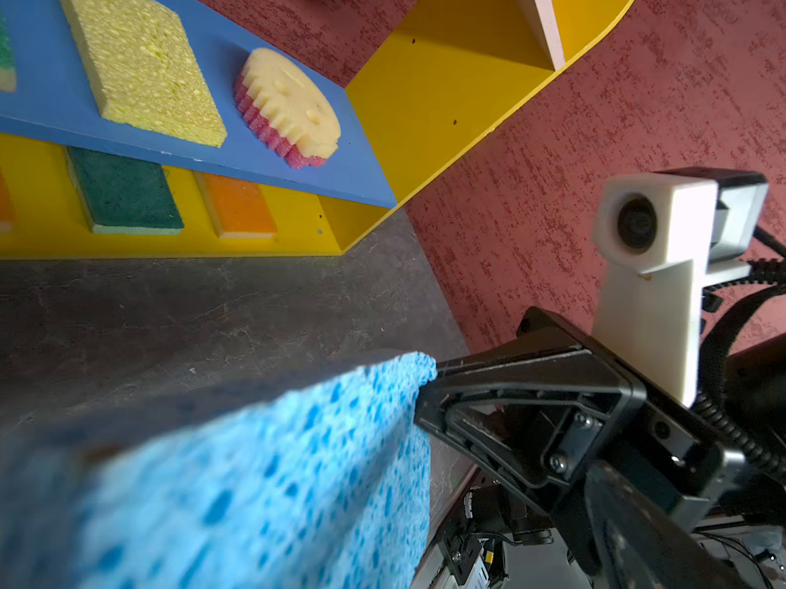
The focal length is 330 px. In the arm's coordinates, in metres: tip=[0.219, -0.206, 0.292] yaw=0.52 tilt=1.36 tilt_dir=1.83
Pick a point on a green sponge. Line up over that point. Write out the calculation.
Green sponge: at (121, 187)
Going straight down, the gripper lands at: (104, 579)
Offset right in the image: about -0.142 m, after correcting for the viewing angle (in raw pixels, the point is right of the landing spot)
Offset up in the image: about 0.260 m
Image right, in the arm's axes = (cos(yaw), sin(yaw)) = (cos(0.52), sin(0.52)) = (0.868, 0.497)
Image up, in the arm's axes = (-sin(yaw), cos(yaw)) = (-0.497, 0.868)
Move = offset right * image right + offset up * image up = -0.142 * (0.868, 0.497) + 0.260 * (-0.497, 0.868) = (-0.252, 0.155) m
New position = tip + move = (0.219, -0.206) + (-0.252, 0.155) = (-0.033, -0.051) m
Length of the move = sqrt((-0.252)^2 + 0.155^2) = 0.296 m
Lined up already (within 0.02 m)? 0.296 >= 0.02, so no
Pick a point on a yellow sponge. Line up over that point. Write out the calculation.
Yellow sponge: at (144, 74)
Going straight down, the gripper lands at: (104, 579)
Offset right in the image: about -0.154 m, after correcting for the viewing angle (in raw pixels, the point is right of the landing spot)
Offset up in the image: about 0.239 m
Image right, in the arm's axes = (cos(yaw), sin(yaw)) = (cos(0.52), sin(0.52)) = (0.868, 0.497)
Image up, in the arm's axes = (-sin(yaw), cos(yaw)) = (-0.497, 0.868)
Move = offset right * image right + offset up * image up = -0.154 * (0.868, 0.497) + 0.239 * (-0.497, 0.868) = (-0.252, 0.131) m
New position = tip + move = (0.219, -0.206) + (-0.252, 0.131) = (-0.033, -0.075) m
Length of the move = sqrt((-0.252)^2 + 0.131^2) = 0.284 m
Lined up already (within 0.02 m)? 0.284 >= 0.02, so no
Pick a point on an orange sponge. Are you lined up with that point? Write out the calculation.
Orange sponge: at (236, 203)
Going straight down, the gripper lands at: (104, 579)
Offset right in the image: about -0.058 m, after correcting for the viewing angle (in raw pixels, the point is right of the landing spot)
Offset up in the image: about 0.333 m
Image right, in the arm's axes = (cos(yaw), sin(yaw)) = (cos(0.52), sin(0.52)) = (0.868, 0.497)
Image up, in the arm's axes = (-sin(yaw), cos(yaw)) = (-0.497, 0.868)
Move = offset right * image right + offset up * image up = -0.058 * (0.868, 0.497) + 0.333 * (-0.497, 0.868) = (-0.216, 0.260) m
New position = tip + move = (0.219, -0.206) + (-0.216, 0.260) = (0.003, 0.054) m
Length of the move = sqrt((-0.216)^2 + 0.260^2) = 0.338 m
Lined up (within 0.02 m)? 0.338 >= 0.02, so no
